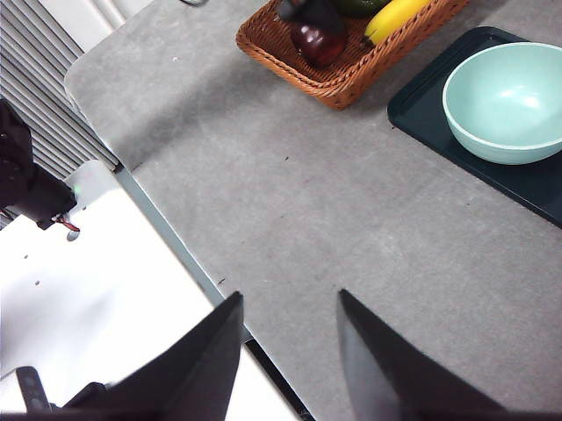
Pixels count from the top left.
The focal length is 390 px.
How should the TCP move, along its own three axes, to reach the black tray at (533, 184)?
21.7 cm right; 3.5 cm down; 23.3 cm forward

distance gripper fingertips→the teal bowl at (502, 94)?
37.2 cm

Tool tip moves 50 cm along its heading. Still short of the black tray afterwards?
no

